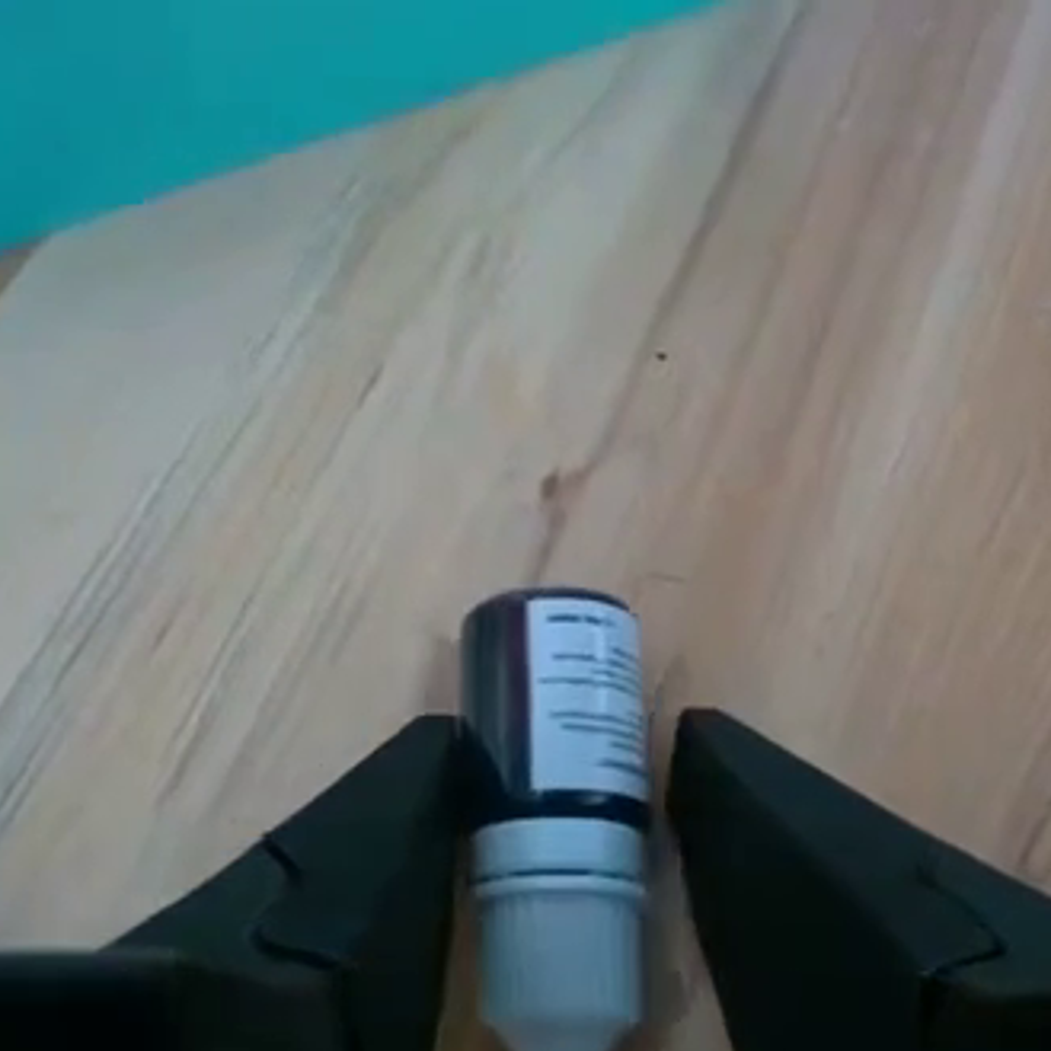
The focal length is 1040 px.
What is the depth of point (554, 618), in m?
0.094
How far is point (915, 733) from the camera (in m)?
0.099
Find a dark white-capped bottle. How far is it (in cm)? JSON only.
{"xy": [551, 640], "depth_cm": 9.3}
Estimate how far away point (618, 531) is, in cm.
11.3
